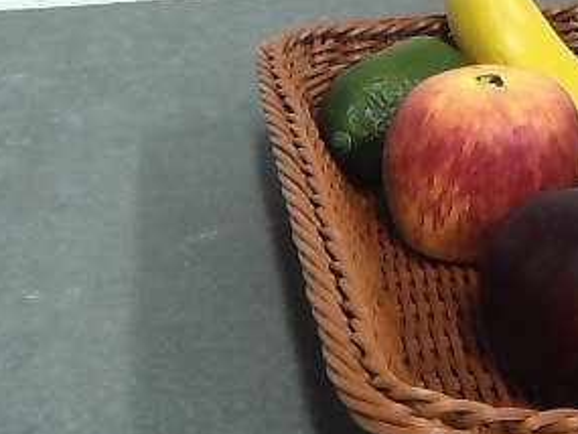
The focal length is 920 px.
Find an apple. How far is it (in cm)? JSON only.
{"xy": [483, 138], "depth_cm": 31.4}
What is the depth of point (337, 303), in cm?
25.2
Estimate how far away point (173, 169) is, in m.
0.462
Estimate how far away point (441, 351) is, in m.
0.313
